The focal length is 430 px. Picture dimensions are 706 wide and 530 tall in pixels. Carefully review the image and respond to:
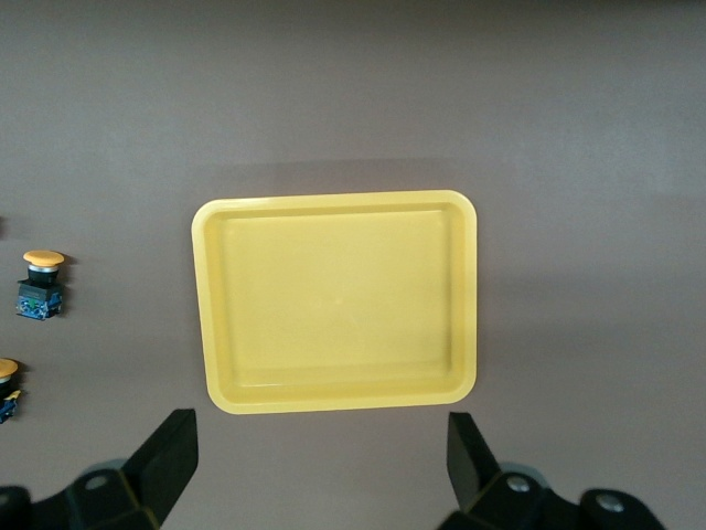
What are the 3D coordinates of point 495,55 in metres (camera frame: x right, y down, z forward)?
(0.165, -0.249, 0.500)

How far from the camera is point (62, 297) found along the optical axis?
532 millimetres

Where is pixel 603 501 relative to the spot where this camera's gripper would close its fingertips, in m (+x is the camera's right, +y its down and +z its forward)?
(0.067, -0.006, -0.068)

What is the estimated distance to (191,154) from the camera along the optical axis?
50.9cm

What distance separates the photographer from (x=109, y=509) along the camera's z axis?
3.78 inches

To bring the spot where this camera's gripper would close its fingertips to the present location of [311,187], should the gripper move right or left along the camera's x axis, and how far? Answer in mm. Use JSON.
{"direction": "left", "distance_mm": 43}

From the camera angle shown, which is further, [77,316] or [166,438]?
[77,316]

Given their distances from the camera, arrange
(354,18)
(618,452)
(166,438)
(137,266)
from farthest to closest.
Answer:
(618,452) → (137,266) → (354,18) → (166,438)

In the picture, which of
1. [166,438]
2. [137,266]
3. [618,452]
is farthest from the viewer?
[618,452]

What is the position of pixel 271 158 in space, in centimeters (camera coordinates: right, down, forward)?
(-10.1, -13.0, 51.2)

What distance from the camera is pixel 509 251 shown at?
0.535m

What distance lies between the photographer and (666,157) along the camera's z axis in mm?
522

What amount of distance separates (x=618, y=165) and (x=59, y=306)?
2.352 ft

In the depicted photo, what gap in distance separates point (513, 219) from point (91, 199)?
51.8 centimetres

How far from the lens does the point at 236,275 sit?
0.531 meters

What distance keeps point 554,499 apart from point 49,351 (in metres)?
0.624

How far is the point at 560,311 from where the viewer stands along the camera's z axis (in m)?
0.548

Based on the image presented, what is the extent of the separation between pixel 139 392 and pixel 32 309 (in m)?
0.161

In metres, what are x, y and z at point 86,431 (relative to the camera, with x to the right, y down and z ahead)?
(-0.356, 0.217, 0.559)

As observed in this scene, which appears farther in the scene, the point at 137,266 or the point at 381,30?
the point at 137,266

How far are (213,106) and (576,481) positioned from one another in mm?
683

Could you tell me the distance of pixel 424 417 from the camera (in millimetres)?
565

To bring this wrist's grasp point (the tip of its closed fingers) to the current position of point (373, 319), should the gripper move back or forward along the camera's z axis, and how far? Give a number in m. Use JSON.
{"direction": "forward", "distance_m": 0.379}

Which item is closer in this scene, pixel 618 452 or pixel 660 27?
pixel 660 27

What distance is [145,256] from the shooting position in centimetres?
52.7

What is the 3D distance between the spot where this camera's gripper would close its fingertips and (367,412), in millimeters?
421

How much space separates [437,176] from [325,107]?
156 millimetres
